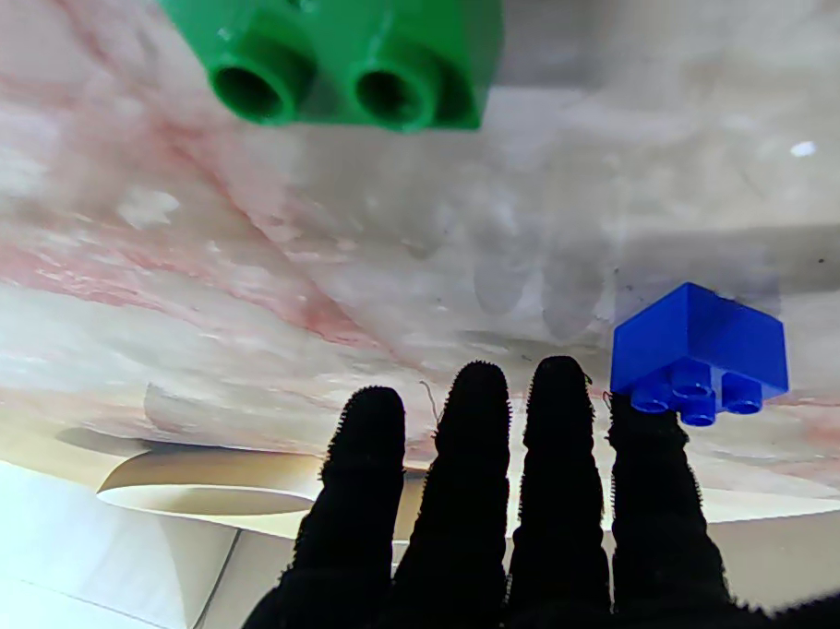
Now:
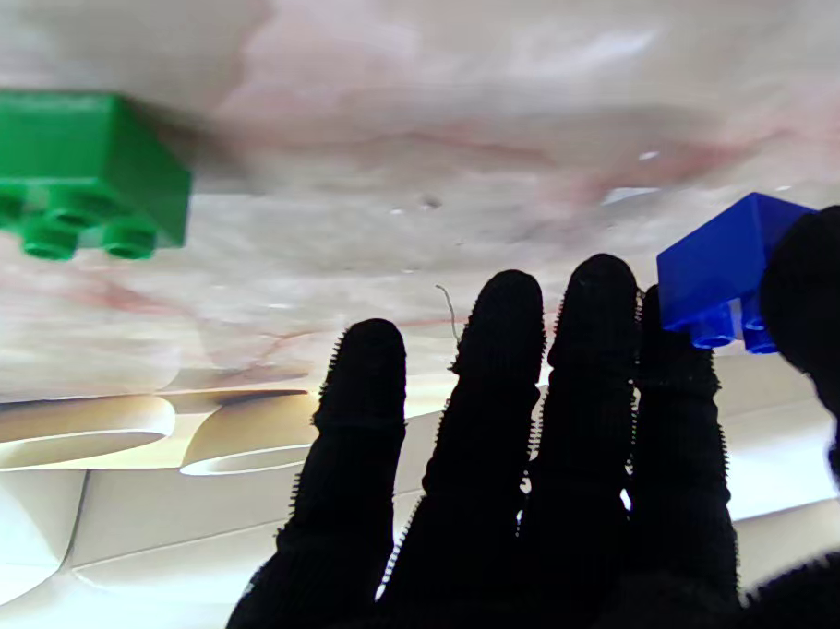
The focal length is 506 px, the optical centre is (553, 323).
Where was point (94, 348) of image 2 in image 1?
[277, 387]
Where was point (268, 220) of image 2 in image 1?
[564, 165]
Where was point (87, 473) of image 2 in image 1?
[236, 535]
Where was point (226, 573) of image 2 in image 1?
out of view
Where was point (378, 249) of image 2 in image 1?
[696, 245]
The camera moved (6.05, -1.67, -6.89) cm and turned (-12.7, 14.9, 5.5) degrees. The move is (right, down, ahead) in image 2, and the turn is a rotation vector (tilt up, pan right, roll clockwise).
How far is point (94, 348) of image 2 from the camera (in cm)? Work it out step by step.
In image 1: (277, 387)
Lens distortion: small
With the camera's turn undone = (277, 387) rotated by (12.7, -14.9, -5.5) degrees = (81, 314)
Shift in y = 314 − 348 = -34 px
Pixels from centre = 314 − 323 = -9 px
Depth = (focal length × move down − pixels from centre × move ahead) / shift = (506 × (-1.67) − (-9) × (-6.89)) / (-34) = (-845.02 − 62.01) / (-34) = -907.03 / (-34) = 26.7 cm
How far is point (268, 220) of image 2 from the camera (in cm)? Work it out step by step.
In image 1: (564, 165)
Lens distortion: small
With the camera's turn undone = (564, 165) rotated by (12.7, -14.9, -5.5) degrees = (400, 28)
Shift in y = 28 − 220 = -192 px
Pixels from centre = 28 − 323 = -295 px
Depth = (focal length × move down − pixels from centre × move ahead) / shift = (506 × (-1.67) − (-295) × (-6.89)) / (-192) = (-845.02 − 2032.55) / (-192) = -2877.57 / (-192) = 15.0 cm
